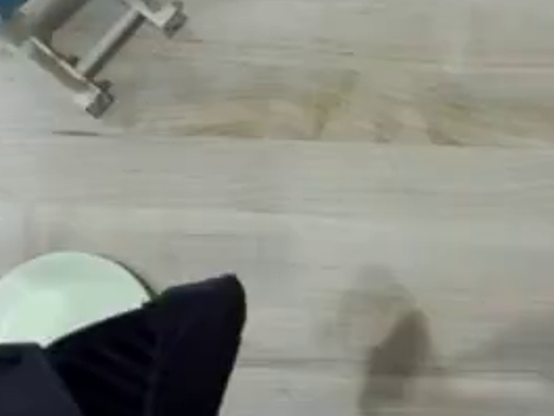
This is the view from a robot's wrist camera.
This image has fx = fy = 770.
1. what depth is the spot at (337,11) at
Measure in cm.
48.1
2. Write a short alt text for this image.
Gripper above a wood-grain surface
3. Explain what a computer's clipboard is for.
It temporarily holds copied or cut data so that it can be pasted elsewhere.
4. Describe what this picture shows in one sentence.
A dark gripper finger partly covers a pale, round, plate-like object on a light wood-grain surface, with a metallic frame-like object in the top left corner.
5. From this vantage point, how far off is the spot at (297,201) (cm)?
45.9
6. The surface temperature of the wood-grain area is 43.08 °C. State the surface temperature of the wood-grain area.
The wood-grain area has a surface temperature of 43.08 °C.
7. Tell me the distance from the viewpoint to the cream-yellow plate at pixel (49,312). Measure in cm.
46.9
